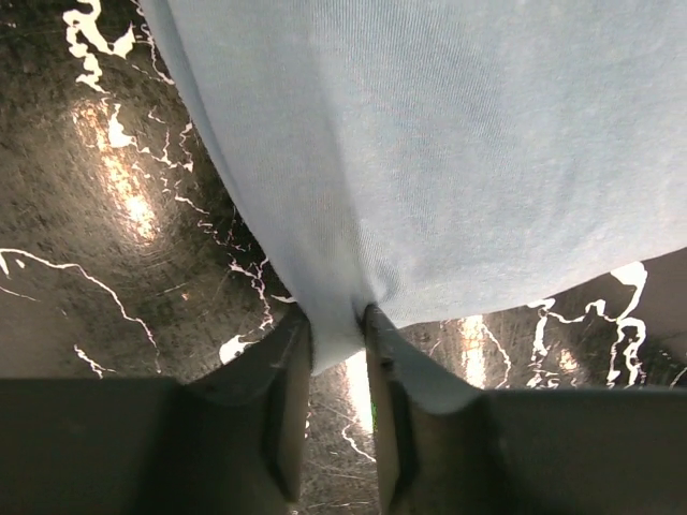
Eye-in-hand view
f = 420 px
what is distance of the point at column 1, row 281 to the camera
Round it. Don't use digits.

five inches

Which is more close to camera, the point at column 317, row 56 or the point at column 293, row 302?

the point at column 317, row 56

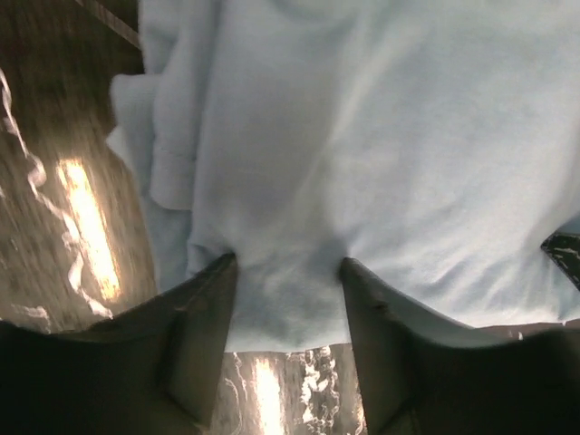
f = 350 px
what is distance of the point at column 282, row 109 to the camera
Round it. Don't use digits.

five inches

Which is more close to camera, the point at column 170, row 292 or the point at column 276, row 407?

the point at column 170, row 292

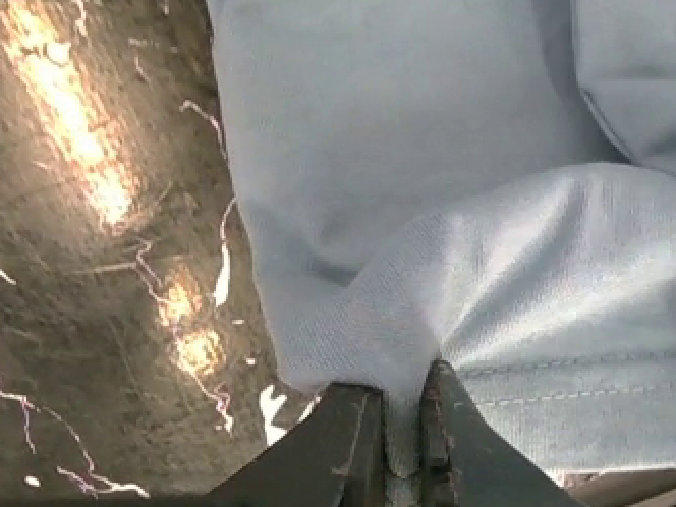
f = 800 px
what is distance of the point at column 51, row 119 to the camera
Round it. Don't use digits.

eight inches

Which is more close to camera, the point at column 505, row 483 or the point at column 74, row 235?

the point at column 505, row 483

